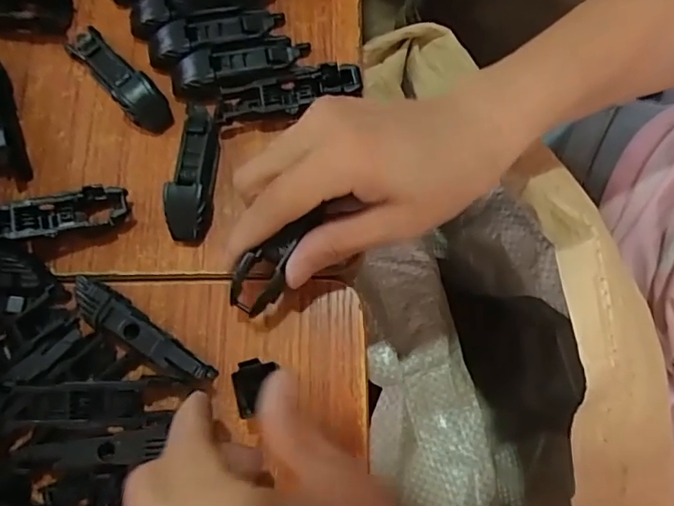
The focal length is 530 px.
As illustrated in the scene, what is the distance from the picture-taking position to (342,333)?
243 millimetres

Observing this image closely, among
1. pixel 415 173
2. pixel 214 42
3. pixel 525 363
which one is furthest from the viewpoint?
pixel 525 363

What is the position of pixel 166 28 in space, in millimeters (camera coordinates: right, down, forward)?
(-88, -116, 275)

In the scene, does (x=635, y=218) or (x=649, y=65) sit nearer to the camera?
(x=649, y=65)

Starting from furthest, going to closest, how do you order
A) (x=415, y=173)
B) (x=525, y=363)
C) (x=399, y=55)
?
(x=525, y=363), (x=399, y=55), (x=415, y=173)

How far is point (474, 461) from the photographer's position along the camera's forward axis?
0.329 m

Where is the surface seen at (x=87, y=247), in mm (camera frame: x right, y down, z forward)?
(-120, -3, 256)

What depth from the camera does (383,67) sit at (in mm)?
341

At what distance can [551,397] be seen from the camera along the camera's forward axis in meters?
0.420

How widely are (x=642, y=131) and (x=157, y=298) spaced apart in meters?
0.342

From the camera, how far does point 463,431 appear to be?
33.8 centimetres

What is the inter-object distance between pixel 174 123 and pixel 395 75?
0.148m

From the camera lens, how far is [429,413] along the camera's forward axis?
0.339 metres

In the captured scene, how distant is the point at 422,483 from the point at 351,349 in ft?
0.441

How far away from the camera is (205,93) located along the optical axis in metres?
0.269

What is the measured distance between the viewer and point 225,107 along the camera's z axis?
0.274 m

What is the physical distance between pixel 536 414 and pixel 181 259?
1.078 ft

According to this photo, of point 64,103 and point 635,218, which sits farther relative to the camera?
point 635,218

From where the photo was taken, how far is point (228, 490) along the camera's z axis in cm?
14.4

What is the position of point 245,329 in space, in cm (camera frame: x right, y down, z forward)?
(-4.2, 3.5, 24.6)

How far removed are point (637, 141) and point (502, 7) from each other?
0.637 feet

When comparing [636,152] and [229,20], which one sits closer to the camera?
[229,20]

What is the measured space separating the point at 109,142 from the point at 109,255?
0.060 meters
